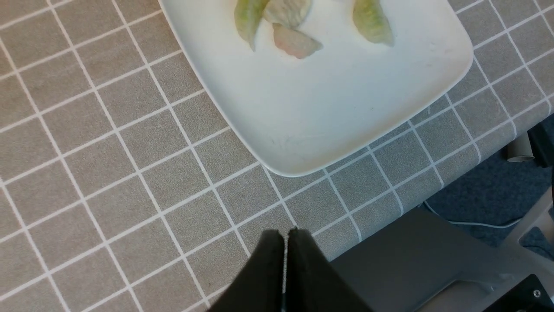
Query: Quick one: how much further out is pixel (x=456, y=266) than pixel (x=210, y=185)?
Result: about 0.240 metres
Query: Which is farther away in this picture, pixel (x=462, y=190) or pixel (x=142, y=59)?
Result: pixel (x=462, y=190)
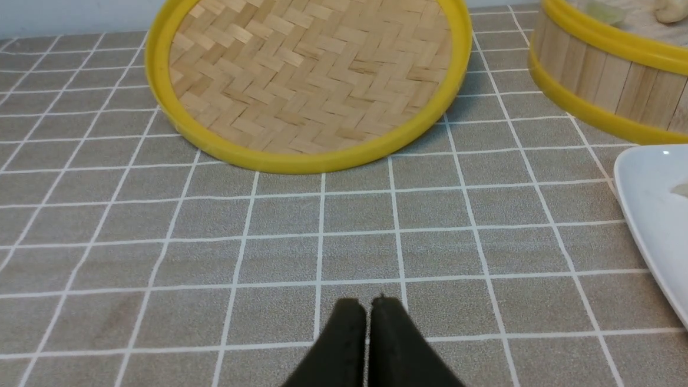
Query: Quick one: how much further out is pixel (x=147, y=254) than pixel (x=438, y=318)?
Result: about 0.045 metres
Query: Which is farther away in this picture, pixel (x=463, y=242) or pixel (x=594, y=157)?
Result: pixel (x=594, y=157)
